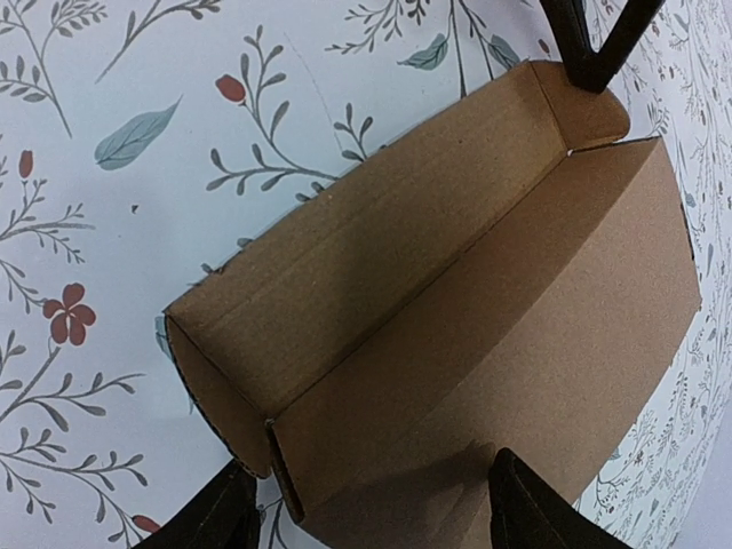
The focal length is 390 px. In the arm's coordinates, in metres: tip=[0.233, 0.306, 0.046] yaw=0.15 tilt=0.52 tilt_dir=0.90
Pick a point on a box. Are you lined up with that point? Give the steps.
Box: pixel (486, 292)
Spot straight below the gripper: (372, 473)
Offset right in the image: about 0.040 m
Offset up in the image: about 0.045 m
Image right, in the arm's axes = (cos(yaw), sin(yaw)) = (cos(0.15), sin(0.15)) = (0.989, 0.149)
Image up, in the arm's axes = (-sin(yaw), cos(yaw)) = (-0.149, 0.989)
Move = offset right * image right + offset up * image up = 0.040 * (0.989, 0.149) + 0.045 * (-0.149, 0.989) = (0.033, 0.050) m
Goal = tip + move = (0.233, 0.306) + (0.033, 0.050) = (0.266, 0.356) m
Length of the move = sqrt(0.033^2 + 0.050^2) = 0.060 m
Lined up (within 0.02 m)? 0.060 >= 0.02, so no
